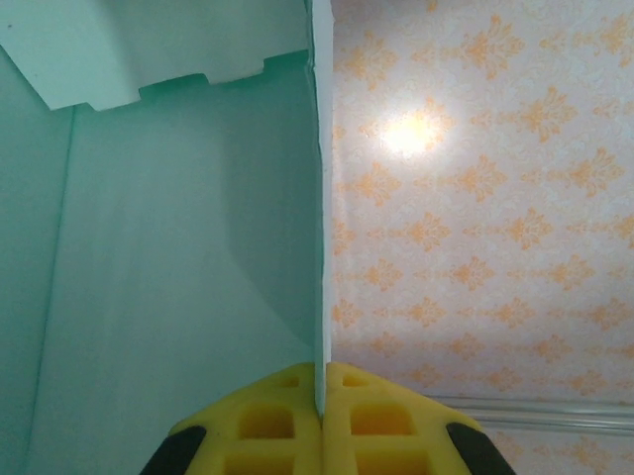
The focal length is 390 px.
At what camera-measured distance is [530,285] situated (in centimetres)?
53.1

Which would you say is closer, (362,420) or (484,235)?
(362,420)

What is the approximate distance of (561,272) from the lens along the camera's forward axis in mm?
513

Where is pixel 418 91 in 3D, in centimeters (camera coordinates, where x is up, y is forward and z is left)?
(15.5, 41.9, -10.6)

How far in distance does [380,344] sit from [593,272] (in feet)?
1.047

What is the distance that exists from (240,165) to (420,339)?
54.8 centimetres

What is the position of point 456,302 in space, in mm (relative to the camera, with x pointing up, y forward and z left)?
(-100, 566, -198)

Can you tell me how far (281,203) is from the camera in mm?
134

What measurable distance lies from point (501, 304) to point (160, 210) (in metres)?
0.532

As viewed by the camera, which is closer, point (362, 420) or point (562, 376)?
point (362, 420)

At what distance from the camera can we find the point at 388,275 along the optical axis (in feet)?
1.827

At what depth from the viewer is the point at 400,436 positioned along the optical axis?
6.1cm

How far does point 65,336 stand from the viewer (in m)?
0.140

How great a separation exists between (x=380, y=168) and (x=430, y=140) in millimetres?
66

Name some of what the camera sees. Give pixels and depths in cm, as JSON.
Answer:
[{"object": "paper box", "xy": [178, 277], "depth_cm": 14.0}, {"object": "metal rail", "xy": [535, 411], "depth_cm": 63.5}, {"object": "patterned wall", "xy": [475, 198], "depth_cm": 47.6}]

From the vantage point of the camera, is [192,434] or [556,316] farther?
[556,316]

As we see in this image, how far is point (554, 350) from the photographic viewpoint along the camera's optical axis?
58.6 cm

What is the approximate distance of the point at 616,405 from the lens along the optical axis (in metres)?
0.618
